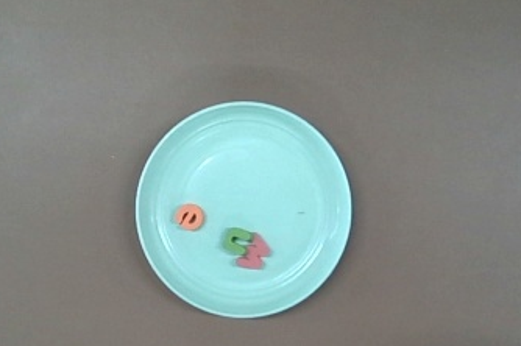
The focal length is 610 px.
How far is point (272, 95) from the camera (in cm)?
56.5
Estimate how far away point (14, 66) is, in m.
0.568
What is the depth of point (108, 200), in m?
0.584
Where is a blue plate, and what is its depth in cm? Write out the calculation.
Location: (265, 176)
Edge pixels: (136, 210), (350, 210)
Apparent size = 350 - 136 = 214 px
Real size ≈ 19.7 cm
Distance = focal length × real size / apparent size = 610 × 19.7 / 214 = 56.2 cm
